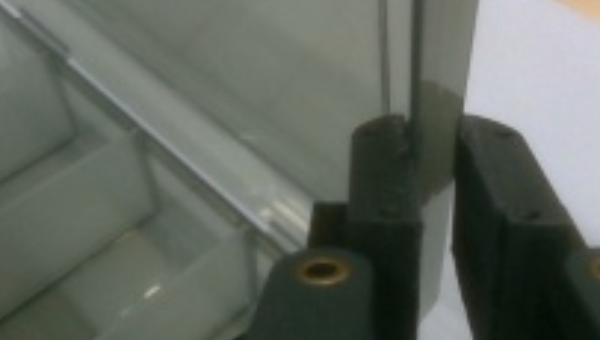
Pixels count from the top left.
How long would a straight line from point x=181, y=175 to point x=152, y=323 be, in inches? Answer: Roughly 1.8 in.
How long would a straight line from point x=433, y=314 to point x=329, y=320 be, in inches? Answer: Roughly 5.9 in.
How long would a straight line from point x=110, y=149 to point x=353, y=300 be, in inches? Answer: Roughly 5.5 in.
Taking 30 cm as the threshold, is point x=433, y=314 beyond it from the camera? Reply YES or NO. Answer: NO
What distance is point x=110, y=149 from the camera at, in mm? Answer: Approximately 191 mm.
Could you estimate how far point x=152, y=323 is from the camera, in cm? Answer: Around 16.9 cm.
